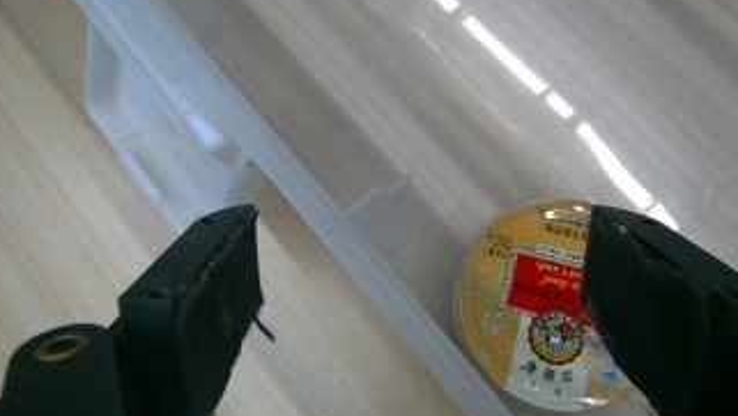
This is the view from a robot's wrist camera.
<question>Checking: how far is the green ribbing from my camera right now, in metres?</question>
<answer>The camera can't see the green ribbing from here.</answer>
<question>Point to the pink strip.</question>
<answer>This image doesn't seem to have a pink strip in it.</answer>
